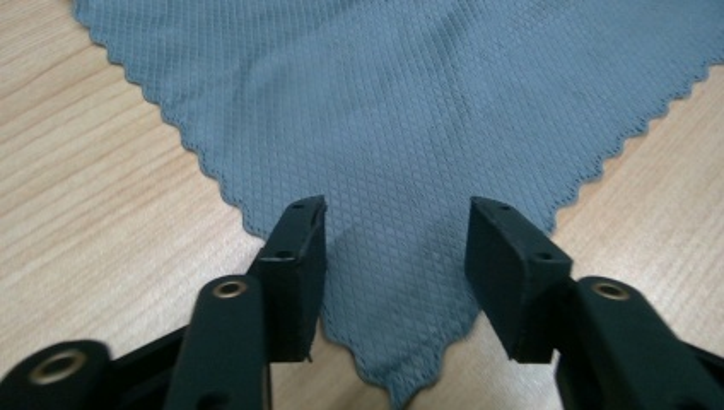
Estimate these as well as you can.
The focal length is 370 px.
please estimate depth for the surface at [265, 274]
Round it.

About 7 cm

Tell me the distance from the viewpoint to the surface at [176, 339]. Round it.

About 7 cm

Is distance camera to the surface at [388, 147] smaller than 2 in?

No

